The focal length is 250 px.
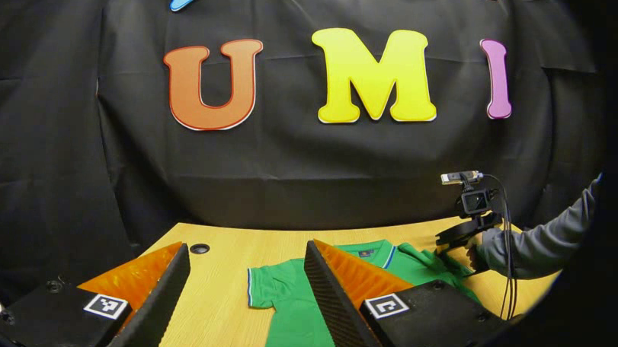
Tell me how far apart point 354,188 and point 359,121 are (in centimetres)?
20.9

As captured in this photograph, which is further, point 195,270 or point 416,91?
point 416,91

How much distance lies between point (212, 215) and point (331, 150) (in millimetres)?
429

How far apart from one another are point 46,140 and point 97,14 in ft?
1.943

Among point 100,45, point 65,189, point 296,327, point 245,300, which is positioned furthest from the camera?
point 100,45

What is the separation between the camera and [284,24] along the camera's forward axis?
601 mm

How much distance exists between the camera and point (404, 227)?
2.337ft

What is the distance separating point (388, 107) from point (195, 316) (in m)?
0.712

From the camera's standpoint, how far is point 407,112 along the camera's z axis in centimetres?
63.8

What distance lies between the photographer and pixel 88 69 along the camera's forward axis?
0.484m

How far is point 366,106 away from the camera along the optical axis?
2.093 ft

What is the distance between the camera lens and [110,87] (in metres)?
0.557

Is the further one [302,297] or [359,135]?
[359,135]

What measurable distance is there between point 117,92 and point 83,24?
14.10 inches

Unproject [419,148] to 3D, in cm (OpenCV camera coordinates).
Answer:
(32.6, -7.1, 65.8)

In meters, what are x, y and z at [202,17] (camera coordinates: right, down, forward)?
(-0.324, -0.585, 0.591)

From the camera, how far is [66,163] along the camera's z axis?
1.480 feet

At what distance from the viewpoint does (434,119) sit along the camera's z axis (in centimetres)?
64.1

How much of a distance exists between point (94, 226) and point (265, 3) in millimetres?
1008

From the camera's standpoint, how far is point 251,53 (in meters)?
0.620

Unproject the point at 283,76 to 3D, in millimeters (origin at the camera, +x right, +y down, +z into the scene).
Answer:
(-63, -308, 632)

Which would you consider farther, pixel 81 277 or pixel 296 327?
pixel 81 277

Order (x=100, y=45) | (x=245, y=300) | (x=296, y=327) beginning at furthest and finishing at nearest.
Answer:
(x=100, y=45) → (x=245, y=300) → (x=296, y=327)
